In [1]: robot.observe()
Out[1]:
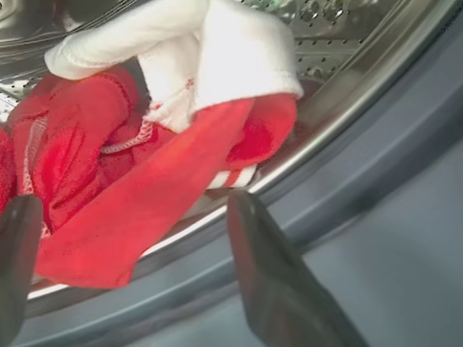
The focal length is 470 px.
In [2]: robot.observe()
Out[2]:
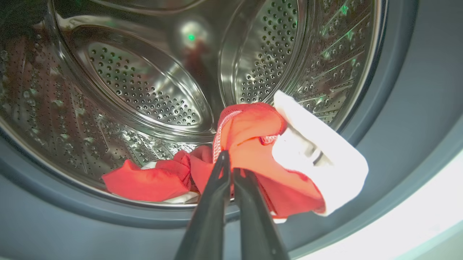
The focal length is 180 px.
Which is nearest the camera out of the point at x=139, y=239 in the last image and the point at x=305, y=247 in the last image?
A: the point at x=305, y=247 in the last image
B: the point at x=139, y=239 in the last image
A: the point at x=305, y=247 in the last image
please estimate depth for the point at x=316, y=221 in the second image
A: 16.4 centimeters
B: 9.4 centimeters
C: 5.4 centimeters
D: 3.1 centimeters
A: 16.4 centimeters
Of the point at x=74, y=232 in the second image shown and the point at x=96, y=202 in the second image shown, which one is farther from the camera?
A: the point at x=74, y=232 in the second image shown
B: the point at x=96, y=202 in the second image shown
B: the point at x=96, y=202 in the second image shown
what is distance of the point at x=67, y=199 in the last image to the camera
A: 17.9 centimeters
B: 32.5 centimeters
A: 17.9 centimeters
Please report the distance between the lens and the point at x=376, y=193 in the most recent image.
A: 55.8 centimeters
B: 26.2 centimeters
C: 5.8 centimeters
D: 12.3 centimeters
D: 12.3 centimeters
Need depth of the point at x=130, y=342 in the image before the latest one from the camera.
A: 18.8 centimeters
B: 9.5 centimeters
A: 18.8 centimeters
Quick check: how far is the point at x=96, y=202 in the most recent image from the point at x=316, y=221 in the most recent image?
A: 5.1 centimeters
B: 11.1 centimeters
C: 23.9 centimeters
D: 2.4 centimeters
C: 23.9 centimeters
